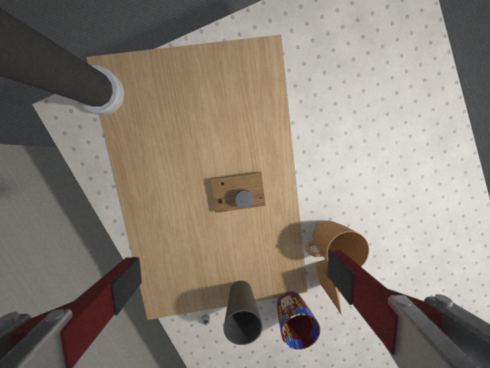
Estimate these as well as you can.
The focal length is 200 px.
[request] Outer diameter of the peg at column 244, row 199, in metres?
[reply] 0.038m.
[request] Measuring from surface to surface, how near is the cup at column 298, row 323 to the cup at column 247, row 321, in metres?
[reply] 0.052m.
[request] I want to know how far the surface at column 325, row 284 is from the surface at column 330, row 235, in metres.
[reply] 0.138m.
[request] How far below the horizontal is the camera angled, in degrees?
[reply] 82 deg.
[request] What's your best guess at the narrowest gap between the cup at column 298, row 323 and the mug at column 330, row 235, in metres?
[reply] 0.111m.
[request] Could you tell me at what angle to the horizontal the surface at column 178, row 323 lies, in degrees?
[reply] 0 deg.
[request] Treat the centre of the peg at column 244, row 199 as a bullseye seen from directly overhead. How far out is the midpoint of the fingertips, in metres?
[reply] 0.033m.
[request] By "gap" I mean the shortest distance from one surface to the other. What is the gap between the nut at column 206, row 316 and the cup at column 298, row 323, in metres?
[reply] 0.165m.
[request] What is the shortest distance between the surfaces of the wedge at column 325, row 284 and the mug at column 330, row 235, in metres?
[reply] 0.021m.
